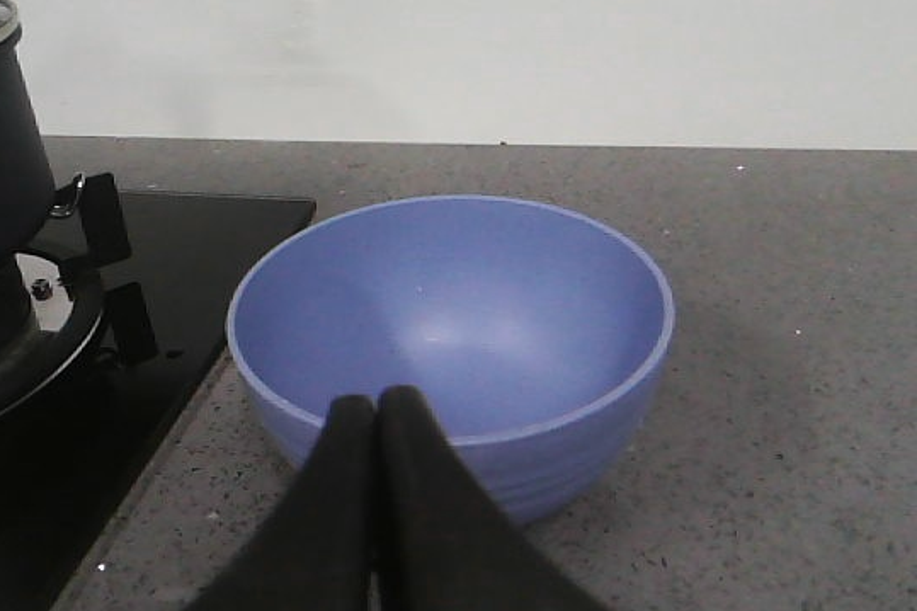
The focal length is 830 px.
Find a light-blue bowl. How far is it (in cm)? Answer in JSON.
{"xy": [453, 331], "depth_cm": 34.6}
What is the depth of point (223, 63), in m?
0.598
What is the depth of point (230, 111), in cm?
61.6
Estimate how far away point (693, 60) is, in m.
0.527
